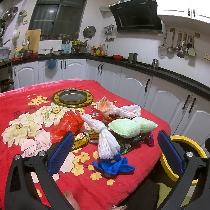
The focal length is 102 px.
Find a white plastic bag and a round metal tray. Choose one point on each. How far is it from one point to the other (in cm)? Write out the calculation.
White plastic bag: at (119, 109), depth ≈ 37.9 cm
Round metal tray: at (72, 98), depth ≈ 45.4 cm
Difference in the image plane ≈ 22.3 cm
Depth difference = 45.4 - 37.9 = 7.5 cm
Straight-line distance = sqrt(difference in the image plane^2 + depth difference^2) = sqrt(22.3^2 + 7.5^2) = 23.5 cm
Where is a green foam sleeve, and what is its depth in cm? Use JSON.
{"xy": [131, 128], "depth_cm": 24.5}
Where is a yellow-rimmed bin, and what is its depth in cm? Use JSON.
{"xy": [190, 145], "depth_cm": 38.3}
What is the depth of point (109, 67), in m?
1.245
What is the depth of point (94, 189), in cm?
14.4
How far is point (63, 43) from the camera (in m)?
1.605
